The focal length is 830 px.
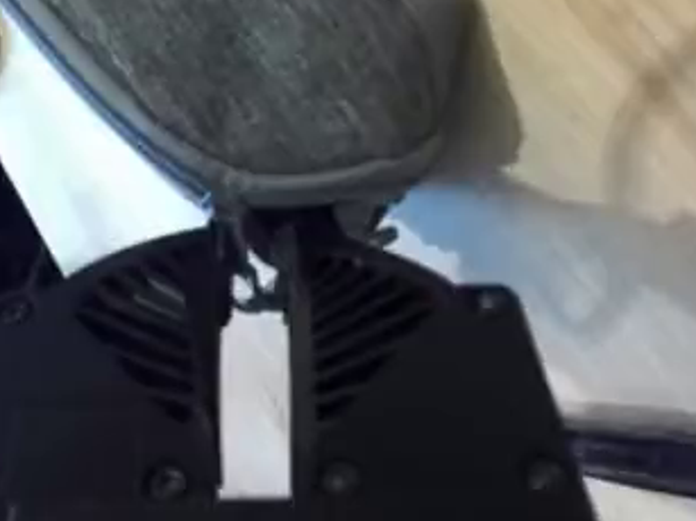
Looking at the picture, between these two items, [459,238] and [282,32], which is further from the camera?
[459,238]

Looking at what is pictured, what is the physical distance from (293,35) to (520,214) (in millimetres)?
85

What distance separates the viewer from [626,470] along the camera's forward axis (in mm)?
231

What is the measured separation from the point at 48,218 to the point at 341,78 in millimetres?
298

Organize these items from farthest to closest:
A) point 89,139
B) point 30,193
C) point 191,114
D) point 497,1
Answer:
point 30,193
point 89,139
point 497,1
point 191,114

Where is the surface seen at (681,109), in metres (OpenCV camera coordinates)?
(0.076, -0.035, 0.199)

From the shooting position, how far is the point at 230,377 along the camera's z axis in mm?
363

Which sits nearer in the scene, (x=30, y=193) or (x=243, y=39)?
(x=243, y=39)

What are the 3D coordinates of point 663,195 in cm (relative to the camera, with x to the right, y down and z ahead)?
(7.5, -1.6, 20.9)

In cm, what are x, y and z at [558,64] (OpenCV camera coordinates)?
(5.3, -5.0, 21.5)

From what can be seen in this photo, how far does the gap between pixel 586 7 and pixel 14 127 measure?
1.088 feet

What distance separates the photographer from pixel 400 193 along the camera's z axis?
0.671ft

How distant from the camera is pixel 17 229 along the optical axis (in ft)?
4.58

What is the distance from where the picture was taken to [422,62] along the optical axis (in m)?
0.20

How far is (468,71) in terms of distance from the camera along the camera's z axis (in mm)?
233

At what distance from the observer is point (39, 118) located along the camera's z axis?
0.41m

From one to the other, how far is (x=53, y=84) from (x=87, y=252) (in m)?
0.09

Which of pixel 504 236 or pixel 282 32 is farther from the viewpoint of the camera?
pixel 504 236

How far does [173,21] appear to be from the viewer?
0.19 metres

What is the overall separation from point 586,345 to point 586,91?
70mm

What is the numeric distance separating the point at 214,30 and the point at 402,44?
45 millimetres

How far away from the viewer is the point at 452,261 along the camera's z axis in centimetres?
25.9

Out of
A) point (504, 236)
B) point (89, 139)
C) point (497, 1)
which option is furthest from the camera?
point (89, 139)
